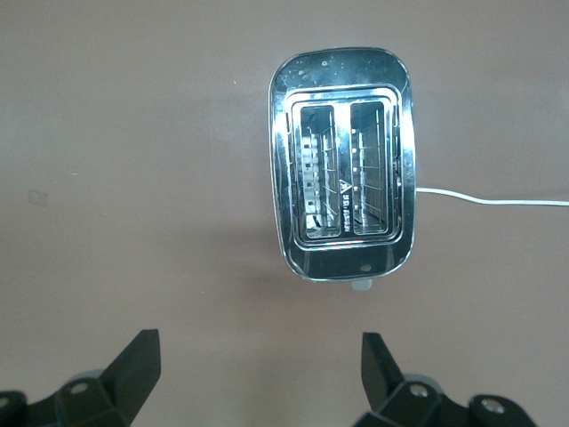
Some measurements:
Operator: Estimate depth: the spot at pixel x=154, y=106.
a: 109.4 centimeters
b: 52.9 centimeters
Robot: b
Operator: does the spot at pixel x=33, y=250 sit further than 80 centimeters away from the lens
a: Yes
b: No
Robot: b
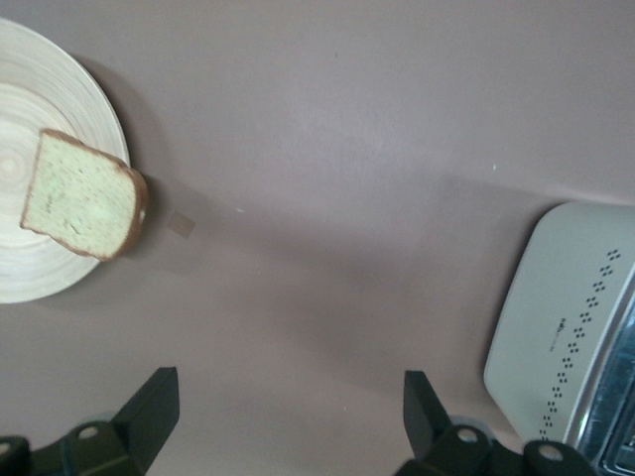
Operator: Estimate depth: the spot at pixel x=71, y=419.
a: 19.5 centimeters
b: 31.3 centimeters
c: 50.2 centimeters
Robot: c
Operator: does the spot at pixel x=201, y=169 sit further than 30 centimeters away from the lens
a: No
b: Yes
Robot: b
